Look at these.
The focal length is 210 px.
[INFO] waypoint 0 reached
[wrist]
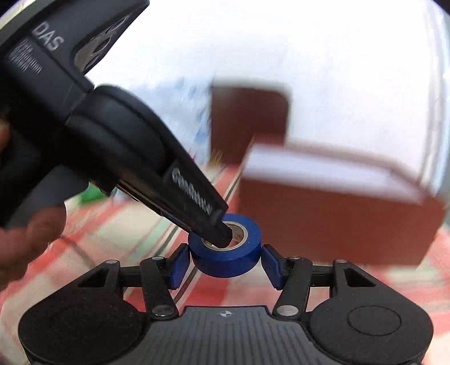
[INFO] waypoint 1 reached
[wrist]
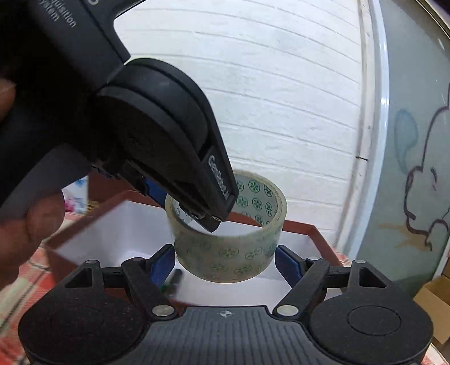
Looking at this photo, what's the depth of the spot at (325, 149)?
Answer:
Approximately 505mm
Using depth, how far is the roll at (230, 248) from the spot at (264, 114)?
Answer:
Approximately 429mm
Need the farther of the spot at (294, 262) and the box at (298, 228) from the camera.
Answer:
The box at (298, 228)
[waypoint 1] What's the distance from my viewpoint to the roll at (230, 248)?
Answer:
Approximately 102mm
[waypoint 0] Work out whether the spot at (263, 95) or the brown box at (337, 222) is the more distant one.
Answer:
The spot at (263, 95)
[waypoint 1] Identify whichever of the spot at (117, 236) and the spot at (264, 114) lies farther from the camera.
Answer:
The spot at (264, 114)
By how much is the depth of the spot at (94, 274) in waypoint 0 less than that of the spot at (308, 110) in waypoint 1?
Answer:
413mm
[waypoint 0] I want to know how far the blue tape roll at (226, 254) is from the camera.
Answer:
Approximately 116mm
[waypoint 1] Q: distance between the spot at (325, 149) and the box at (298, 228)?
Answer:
Approximately 306mm
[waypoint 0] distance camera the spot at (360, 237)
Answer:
Approximately 197mm
